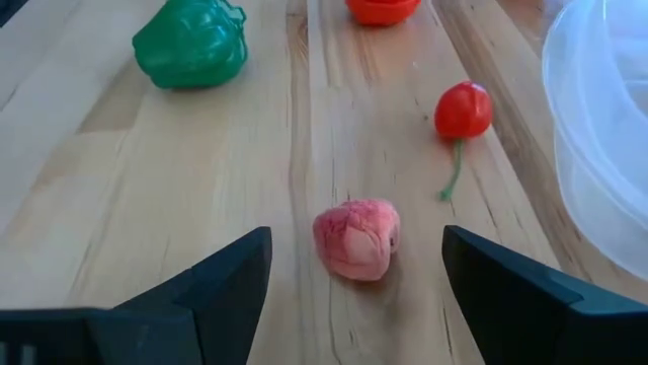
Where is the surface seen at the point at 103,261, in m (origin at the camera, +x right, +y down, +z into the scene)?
(-0.090, 0.030, 0.129)

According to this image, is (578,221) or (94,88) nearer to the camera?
(578,221)

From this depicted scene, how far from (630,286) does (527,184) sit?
4.8cm

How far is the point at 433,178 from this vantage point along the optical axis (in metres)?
0.14

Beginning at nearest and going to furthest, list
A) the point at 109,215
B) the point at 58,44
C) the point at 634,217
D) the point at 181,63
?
1. the point at 634,217
2. the point at 109,215
3. the point at 181,63
4. the point at 58,44

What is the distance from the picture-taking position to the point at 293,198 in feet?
0.46

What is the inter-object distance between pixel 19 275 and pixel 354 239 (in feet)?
0.43

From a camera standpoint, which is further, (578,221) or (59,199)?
(59,199)

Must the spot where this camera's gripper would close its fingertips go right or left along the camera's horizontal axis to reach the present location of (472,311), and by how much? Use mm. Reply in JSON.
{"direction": "right", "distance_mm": 28}

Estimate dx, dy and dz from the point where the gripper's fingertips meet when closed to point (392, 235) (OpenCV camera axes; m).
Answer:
(0.011, -0.001, 0.005)

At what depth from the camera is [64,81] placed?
0.20m

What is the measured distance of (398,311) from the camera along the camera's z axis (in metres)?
0.11

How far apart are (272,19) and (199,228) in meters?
0.17

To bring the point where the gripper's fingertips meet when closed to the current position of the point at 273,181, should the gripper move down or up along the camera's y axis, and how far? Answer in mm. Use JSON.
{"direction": "up", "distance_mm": 20}

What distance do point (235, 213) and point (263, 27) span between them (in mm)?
150

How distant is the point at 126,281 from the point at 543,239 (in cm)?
15.9

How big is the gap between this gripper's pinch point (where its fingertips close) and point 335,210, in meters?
0.01

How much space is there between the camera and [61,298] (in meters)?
0.12

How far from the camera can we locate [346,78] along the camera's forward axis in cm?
18.8

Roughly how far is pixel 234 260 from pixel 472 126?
11.6 cm

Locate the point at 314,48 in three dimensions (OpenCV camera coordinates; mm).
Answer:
(-10, -87, 208)

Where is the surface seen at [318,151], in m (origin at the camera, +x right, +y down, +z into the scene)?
(-0.005, -0.016, 0.156)

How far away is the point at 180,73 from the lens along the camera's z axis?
17.1 centimetres

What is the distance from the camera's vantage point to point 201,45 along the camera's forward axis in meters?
0.17

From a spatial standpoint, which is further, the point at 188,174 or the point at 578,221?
the point at 188,174

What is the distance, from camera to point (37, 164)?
6.37 inches

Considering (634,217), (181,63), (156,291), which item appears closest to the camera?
(156,291)
